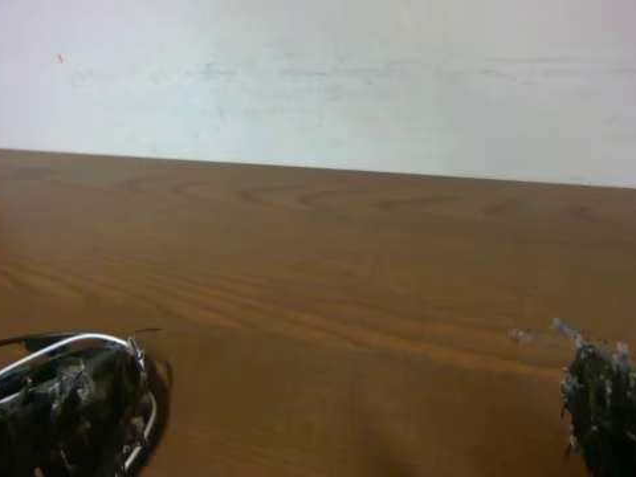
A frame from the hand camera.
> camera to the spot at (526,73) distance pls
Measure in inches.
The range from the camera to the spot at (526,73) is 19.7 inches.
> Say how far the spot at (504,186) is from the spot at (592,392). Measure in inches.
The segment joining the spot at (504,186) and the spot at (592,392) has a length of 20.4 inches.
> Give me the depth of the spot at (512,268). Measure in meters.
The distance between the lens and the spot at (512,268) is 0.401 meters.
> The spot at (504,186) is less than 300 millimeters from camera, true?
No
